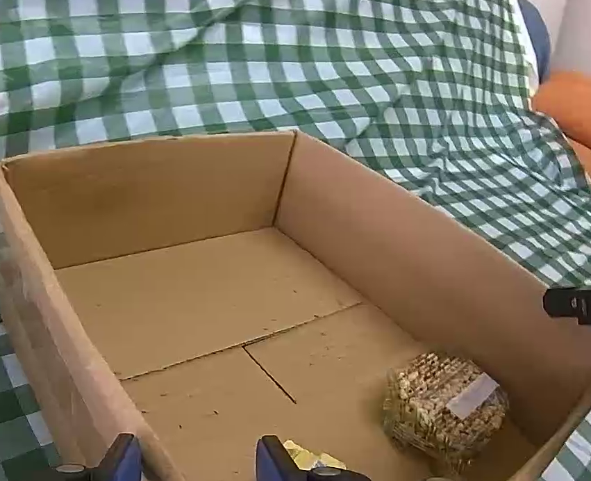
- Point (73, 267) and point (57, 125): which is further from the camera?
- Point (57, 125)
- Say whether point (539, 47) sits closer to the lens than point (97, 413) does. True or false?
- False
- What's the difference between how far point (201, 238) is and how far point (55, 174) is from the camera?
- 12.9 centimetres
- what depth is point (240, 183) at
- 46.9 centimetres
